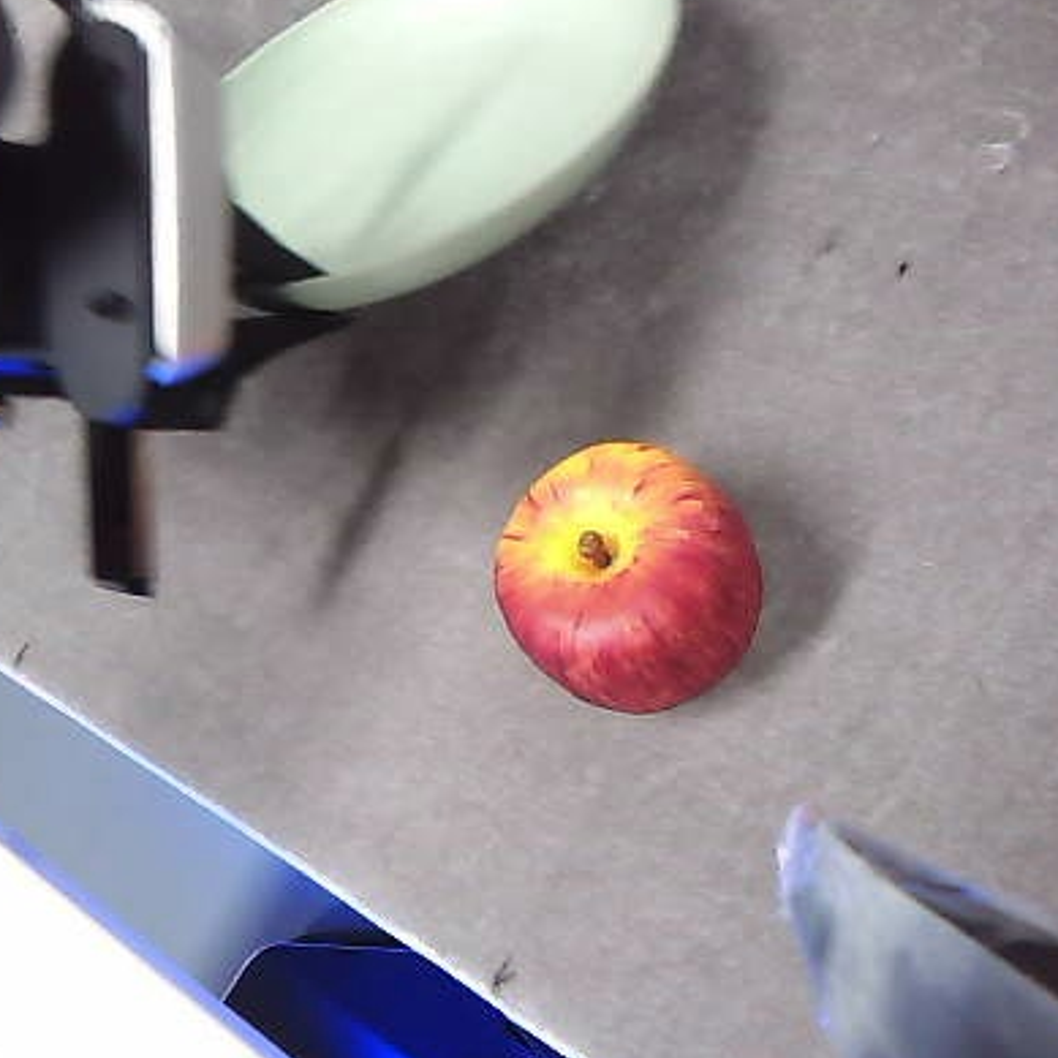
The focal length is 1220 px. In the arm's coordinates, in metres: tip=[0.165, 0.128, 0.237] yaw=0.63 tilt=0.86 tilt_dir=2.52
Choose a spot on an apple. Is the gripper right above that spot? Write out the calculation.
Apple: at (629, 575)
Going straight down, the gripper lands at: (654, 1043)
Offset right in the image ~ 0.012 m, after correcting for the viewing angle (in raw pixels, the point is left of the landing spot)
Offset up in the image ~ 0.106 m
Image right, in the arm's axes = (cos(yaw), sin(yaw)) = (cos(0.63), sin(0.63)) = (0.808, 0.589)
Image up, in the arm's axes = (-sin(yaw), cos(yaw)) = (-0.589, 0.808)
Move = offset right * image right + offset up * image up = 0.012 * (0.808, 0.589) + 0.106 * (-0.589, 0.808) = (-0.053, 0.093) m
New position = tip + move = (0.165, 0.128) + (-0.053, 0.093) = (0.112, 0.221) m
Length of the move = sqrt((-0.053)**2 + 0.093**2) = 0.107 m
Lined up (within 0.02 m)? 0.107 >= 0.02, so no
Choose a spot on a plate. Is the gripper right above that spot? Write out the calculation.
Plate: at (463, 104)
Going straight down, the gripper lands at: (654, 1043)
Offset right in the image ~ -0.030 m
Offset up in the image ~ 0.290 m
Image right, in the arm's axes = (cos(yaw), sin(yaw)) = (cos(0.63), sin(0.63)) = (0.808, 0.589)
Image up, in the arm's axes = (-sin(yaw), cos(yaw)) = (-0.589, 0.808)
Move = offset right * image right + offset up * image up = -0.030 * (0.808, 0.589) + 0.290 * (-0.589, 0.808) = (-0.195, 0.217) m
New position = tip + move = (0.165, 0.128) + (-0.195, 0.217) = (-0.030, 0.345) m
Length of the move = sqrt((-0.195)**2 + 0.217**2) = 0.292 m
Lined up (within 0.02 m)? 0.292 >= 0.02, so no
